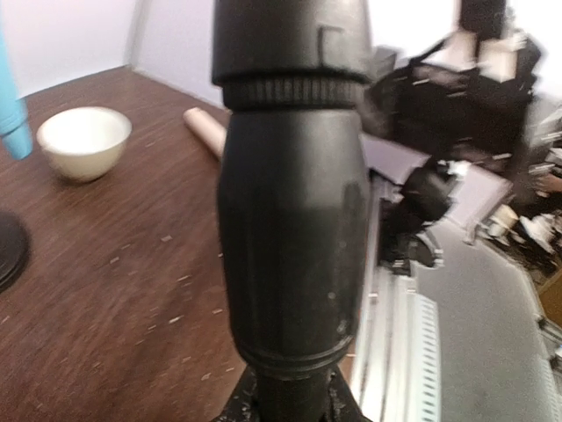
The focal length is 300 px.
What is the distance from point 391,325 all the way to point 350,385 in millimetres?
112

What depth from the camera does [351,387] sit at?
0.267 metres

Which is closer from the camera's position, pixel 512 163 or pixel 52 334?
pixel 512 163

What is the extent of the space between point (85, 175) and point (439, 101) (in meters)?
0.364

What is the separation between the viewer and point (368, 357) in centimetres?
30.3

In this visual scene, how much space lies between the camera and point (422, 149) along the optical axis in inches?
7.38

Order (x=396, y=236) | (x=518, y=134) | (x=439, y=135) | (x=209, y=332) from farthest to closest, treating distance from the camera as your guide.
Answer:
(x=396, y=236), (x=209, y=332), (x=439, y=135), (x=518, y=134)

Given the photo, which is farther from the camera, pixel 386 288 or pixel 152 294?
pixel 386 288

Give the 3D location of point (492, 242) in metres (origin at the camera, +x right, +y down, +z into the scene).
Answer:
(0.580, 0.064, 0.706)

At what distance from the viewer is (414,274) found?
44.6cm

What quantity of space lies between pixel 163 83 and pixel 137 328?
0.603 m

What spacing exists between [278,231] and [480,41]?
0.192 meters

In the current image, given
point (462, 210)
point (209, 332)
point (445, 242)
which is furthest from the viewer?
point (462, 210)

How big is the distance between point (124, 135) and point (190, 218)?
0.135 metres

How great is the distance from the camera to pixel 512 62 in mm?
138

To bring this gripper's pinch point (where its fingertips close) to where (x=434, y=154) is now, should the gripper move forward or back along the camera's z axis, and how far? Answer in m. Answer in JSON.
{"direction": "forward", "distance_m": 0.090}

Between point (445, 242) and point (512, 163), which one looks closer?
point (512, 163)

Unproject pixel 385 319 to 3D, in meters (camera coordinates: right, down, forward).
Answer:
(0.126, 0.129, 0.355)

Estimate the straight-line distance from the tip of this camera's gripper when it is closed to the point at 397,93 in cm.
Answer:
18.6

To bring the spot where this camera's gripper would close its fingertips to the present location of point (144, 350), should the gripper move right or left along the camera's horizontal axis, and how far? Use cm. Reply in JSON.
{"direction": "left", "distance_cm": 12.5}

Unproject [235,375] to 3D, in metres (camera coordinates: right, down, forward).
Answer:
(-0.047, 0.138, 0.235)

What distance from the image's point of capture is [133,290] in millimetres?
253

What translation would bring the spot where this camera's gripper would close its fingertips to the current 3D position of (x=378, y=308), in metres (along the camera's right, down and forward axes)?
(0.118, 0.063, 0.273)

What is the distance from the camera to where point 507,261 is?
664 mm

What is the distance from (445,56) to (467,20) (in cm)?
3.4

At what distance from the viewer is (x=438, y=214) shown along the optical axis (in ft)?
1.366

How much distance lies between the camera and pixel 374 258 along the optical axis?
17.19 inches
